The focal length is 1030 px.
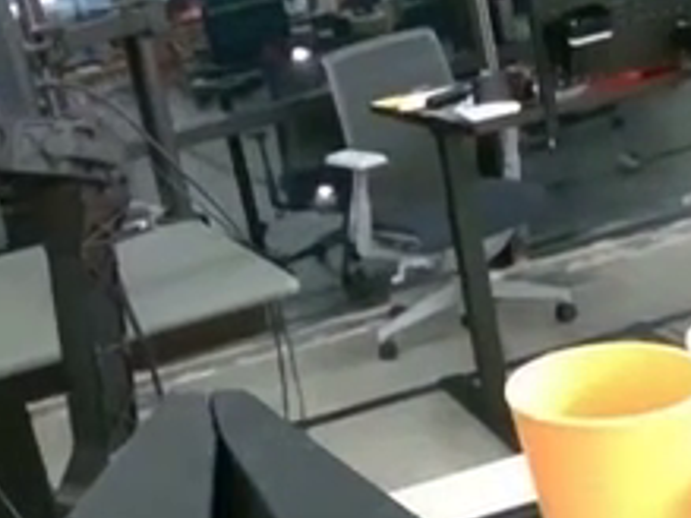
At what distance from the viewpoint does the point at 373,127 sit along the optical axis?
11.728 feet

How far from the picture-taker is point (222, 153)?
392.5 centimetres

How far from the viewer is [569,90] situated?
2513mm

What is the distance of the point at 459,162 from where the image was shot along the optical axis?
286.6cm

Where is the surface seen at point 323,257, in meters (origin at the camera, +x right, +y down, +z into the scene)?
(-0.106, -0.006, 4.057)

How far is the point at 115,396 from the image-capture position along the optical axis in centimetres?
72.3

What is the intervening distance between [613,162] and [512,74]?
1.52 metres

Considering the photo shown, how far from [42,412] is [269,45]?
286.7 centimetres

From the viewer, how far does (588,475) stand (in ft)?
1.55

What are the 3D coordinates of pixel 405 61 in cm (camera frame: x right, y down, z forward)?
(18.5, -68.5, 368.5)

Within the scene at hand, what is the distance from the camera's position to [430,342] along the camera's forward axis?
3.68 metres

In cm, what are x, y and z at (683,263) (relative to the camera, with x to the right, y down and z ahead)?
(117.7, 1.8, 404.6)

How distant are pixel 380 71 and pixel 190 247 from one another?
229.1 centimetres

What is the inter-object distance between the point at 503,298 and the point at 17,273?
8.115 feet

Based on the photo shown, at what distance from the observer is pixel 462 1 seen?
394.3cm

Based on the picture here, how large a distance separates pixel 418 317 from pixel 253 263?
2.33m

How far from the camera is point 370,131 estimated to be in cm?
358.0
